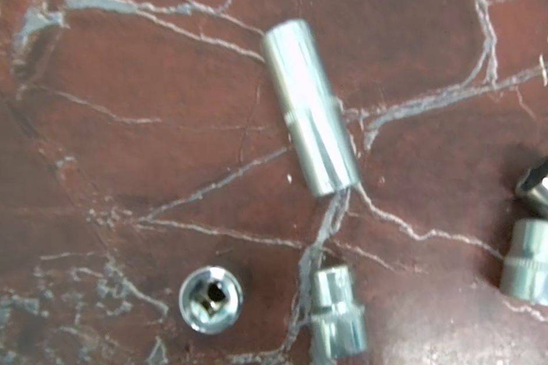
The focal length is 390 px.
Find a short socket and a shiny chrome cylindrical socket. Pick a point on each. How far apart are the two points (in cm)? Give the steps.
Short socket: at (534, 268), depth ≈ 11.6 cm
Shiny chrome cylindrical socket: at (309, 105), depth ≈ 11.3 cm
Difference in the image plane ≈ 8.0 cm
Depth difference = 11.6 - 11.3 = 0.3 cm
Distance = sqrt(difference in the image plane^2 + depth difference^2) = sqrt(8.0^2 + 0.3^2) = 8.0 cm
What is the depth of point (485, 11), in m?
0.133
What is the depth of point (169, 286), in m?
0.124
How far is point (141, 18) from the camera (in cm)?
12.5
